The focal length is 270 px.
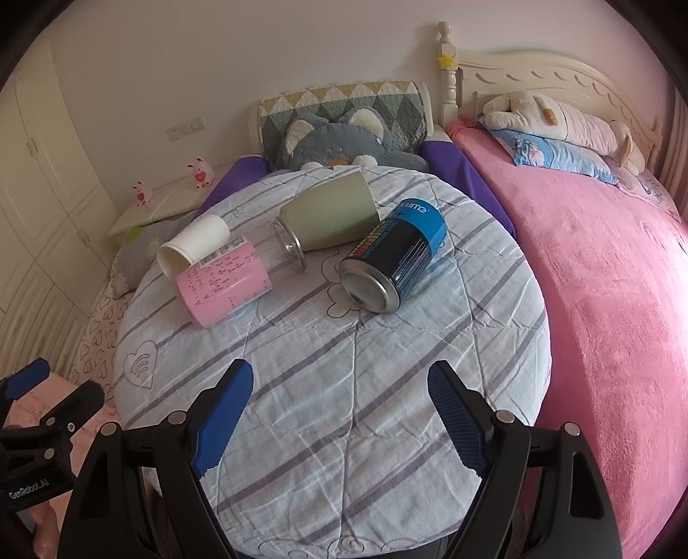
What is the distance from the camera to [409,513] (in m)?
0.135

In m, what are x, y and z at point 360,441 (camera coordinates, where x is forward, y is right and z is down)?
(0.177, 0.016, 0.110)

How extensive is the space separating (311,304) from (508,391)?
0.202 m

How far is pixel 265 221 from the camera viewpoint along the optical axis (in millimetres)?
375

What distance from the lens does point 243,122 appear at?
3.394 ft

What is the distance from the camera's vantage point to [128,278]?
964 mm

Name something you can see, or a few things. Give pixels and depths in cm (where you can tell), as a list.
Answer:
- round striped cushion [336, 387]: 20.9 cm
- pink-labelled glass bottle [228, 284]
- white paper cup [194, 247]: 27.6 cm
- pink blanket [602, 280]
- olive green cup [331, 219]: 27.4 cm

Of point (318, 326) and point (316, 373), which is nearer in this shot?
point (316, 373)

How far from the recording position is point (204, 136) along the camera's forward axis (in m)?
1.078

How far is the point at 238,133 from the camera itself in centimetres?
108.1

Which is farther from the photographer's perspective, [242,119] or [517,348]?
[242,119]

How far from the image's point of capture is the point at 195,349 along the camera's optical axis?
250mm

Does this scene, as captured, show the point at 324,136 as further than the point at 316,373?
Yes

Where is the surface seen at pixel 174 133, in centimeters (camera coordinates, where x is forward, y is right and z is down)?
(104.0, -89.9, -88.1)

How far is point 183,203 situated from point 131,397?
3.661 feet

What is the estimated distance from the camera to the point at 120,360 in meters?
0.251

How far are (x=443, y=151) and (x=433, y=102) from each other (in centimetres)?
40.3

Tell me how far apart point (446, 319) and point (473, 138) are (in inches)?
38.90
